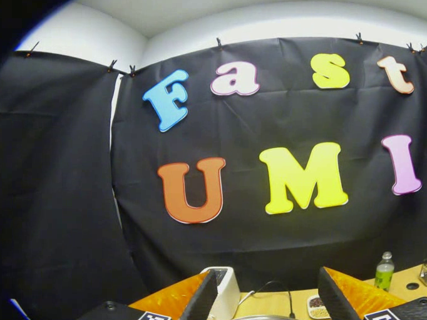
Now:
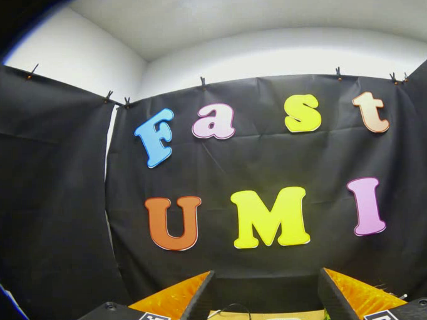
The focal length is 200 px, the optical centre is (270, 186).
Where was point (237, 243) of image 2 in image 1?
[269, 208]
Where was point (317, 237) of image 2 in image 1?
[355, 196]
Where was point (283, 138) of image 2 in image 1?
[313, 94]
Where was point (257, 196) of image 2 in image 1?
[289, 153]
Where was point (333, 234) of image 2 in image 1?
[371, 193]
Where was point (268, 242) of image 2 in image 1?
[304, 205]
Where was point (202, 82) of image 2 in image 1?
[218, 43]
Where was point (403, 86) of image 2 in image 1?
[421, 55]
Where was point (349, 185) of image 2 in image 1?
[383, 141]
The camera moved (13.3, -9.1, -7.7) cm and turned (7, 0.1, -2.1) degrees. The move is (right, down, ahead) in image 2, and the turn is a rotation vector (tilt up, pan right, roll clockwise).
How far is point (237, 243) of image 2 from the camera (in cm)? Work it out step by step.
In image 1: (269, 208)
Lens distortion: too large to triangulate
Depth by eye ≈ 80.8 cm
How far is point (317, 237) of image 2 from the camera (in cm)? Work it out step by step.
In image 1: (355, 196)
Lens distortion: too large to triangulate
Depth by eye ≈ 79.1 cm
